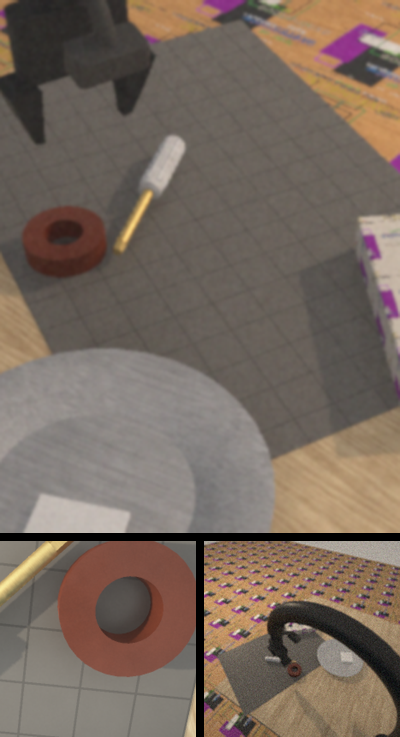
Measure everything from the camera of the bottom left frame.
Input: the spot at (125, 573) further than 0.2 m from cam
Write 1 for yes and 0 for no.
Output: 0
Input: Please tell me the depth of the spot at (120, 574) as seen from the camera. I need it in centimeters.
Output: 14.9 cm
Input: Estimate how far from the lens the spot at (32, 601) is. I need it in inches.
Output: 6.5 in
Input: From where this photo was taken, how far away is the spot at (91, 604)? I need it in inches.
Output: 5.9 in
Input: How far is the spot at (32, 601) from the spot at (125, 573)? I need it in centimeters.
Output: 5.0 cm
